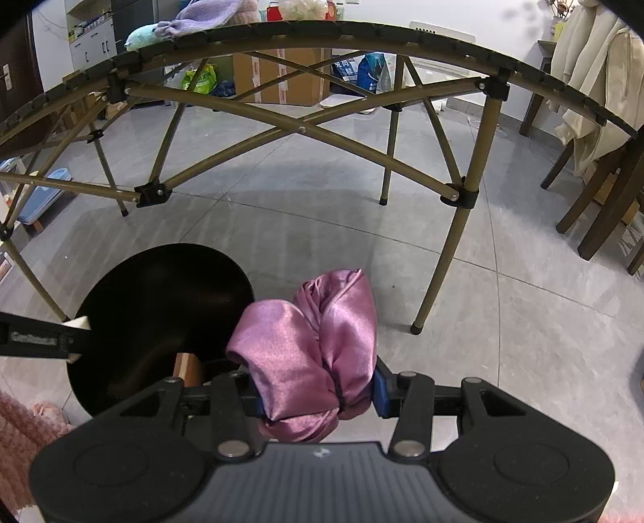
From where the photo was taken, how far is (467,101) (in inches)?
61.82

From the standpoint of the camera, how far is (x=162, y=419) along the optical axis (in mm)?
62

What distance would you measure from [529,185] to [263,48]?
128.7cm

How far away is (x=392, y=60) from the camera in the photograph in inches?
56.50

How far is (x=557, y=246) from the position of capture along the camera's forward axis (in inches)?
30.61

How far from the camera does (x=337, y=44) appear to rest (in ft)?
0.637

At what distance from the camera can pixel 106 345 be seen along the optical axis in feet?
0.975

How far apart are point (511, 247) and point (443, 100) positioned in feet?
4.510

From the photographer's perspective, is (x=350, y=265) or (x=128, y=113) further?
(x=128, y=113)

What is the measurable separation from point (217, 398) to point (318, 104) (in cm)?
177.4

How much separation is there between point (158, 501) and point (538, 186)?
1509 mm

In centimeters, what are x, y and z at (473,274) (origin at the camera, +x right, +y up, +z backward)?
(37.2, 3.8, -67.9)

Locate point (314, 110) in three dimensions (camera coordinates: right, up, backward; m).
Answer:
(-0.049, 0.969, -1.407)

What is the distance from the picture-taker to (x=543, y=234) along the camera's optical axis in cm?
80.8

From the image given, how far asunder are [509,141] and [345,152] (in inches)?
44.61

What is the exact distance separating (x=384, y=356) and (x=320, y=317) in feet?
1.449

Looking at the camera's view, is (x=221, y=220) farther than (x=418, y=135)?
No

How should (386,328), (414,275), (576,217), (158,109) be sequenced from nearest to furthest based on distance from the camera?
(386,328) < (414,275) < (576,217) < (158,109)

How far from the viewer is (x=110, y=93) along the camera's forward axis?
8.07 inches

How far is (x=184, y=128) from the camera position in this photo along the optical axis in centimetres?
130.4

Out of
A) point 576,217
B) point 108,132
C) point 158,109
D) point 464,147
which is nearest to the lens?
point 576,217

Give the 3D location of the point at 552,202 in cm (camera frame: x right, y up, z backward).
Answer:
(98.3, 37.7, -96.4)

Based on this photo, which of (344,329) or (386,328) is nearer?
(344,329)
